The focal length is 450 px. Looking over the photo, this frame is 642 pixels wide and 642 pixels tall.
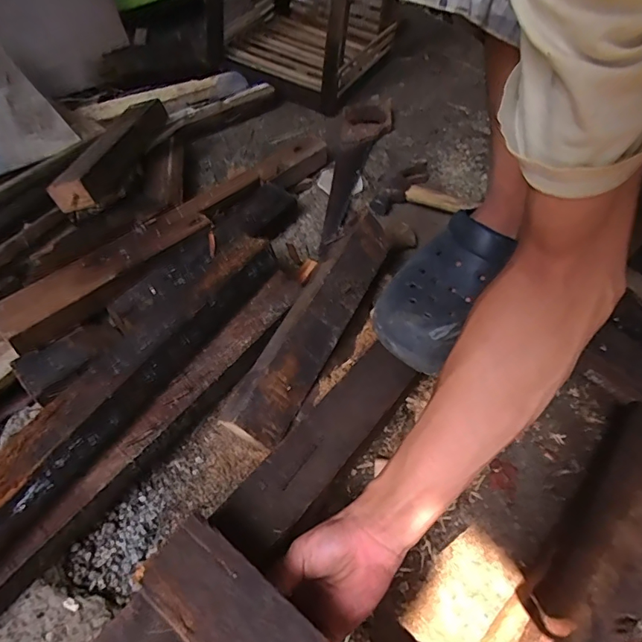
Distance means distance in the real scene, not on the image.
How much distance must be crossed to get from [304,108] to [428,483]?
81.6cm

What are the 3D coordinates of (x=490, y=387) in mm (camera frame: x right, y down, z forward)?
(128, 50, 337)

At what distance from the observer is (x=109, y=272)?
55.8 cm

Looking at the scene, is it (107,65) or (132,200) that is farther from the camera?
(107,65)

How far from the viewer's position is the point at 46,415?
421 mm

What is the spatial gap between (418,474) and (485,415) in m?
0.072

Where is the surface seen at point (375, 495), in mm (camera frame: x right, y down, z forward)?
(47, 149, 380)

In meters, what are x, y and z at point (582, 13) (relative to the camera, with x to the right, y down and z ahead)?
(0.124, -0.146, 0.212)

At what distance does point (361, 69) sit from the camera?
3.099ft

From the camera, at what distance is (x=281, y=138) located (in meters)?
0.872

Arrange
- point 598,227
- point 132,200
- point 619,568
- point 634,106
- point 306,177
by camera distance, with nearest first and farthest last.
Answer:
1. point 634,106
2. point 598,227
3. point 619,568
4. point 132,200
5. point 306,177

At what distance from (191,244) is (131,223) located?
8.8cm

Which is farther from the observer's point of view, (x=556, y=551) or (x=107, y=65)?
(x=107, y=65)

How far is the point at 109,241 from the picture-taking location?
23.15 inches

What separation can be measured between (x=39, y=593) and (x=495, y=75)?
0.634 meters

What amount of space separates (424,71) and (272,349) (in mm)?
948

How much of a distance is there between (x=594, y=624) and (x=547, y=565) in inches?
2.51

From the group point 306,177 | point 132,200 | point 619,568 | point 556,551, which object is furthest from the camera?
point 306,177

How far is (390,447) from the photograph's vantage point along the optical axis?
1.723ft

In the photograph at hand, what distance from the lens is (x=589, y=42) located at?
21.5cm

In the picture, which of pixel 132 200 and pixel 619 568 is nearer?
pixel 619 568

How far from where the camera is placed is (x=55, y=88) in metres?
0.912

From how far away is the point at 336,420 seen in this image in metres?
0.440
